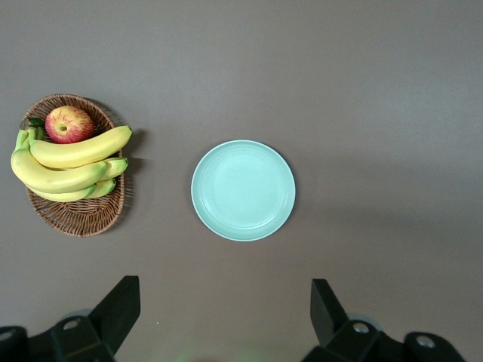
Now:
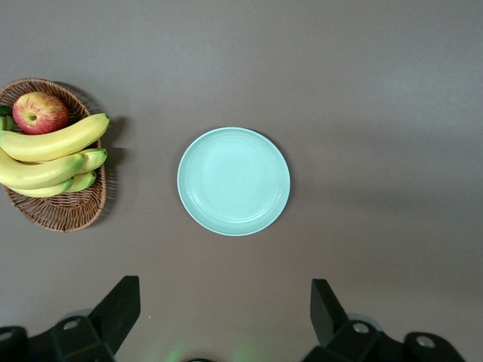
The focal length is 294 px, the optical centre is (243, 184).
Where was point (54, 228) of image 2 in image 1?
[72, 233]
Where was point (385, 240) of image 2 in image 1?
[383, 247]
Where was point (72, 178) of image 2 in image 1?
[95, 184]
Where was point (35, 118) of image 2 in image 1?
[65, 128]
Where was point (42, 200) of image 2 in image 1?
[62, 206]
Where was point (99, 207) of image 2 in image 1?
[117, 213]
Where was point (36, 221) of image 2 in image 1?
[55, 226]
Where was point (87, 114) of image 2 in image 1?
[111, 126]
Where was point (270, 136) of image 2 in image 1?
[277, 148]
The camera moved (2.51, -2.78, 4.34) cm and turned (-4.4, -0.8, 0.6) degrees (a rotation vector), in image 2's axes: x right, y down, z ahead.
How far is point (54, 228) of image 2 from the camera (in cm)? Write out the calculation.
In image 1: (72, 233)
Lens distortion: small
Corrected for the turn = (72, 233) rotated by (4.4, 0.8, -0.6) degrees = (80, 211)
Parallax in x = 80 − 54 = 26 px
Pixels from centre = 80 − 243 = -163 px
Depth = (focal length × move right − pixels from centre × move ahead) ÷ parallax = (294 × 2.51 − (-163) × 4.34) ÷ 26 = (737.94 − (-707.42)) ÷ 26 = 1445.36 ÷ 26 = 55.6 cm
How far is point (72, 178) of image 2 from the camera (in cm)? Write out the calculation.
In image 1: (95, 184)
Lens distortion: small
Corrected for the turn = (95, 184) rotated by (4.4, 0.8, -0.6) degrees = (100, 163)
Parallax in x = 100 − 72 = 28 px
Pixels from centre = 100 − 243 = -143 px
Depth = (focal length × move right − pixels from centre × move ahead) ÷ parallax = (294 × 2.51 − (-143) × 4.34) ÷ 28 = (737.94 − (-620.62)) ÷ 28 = 1358.56 ÷ 28 = 48.5 cm
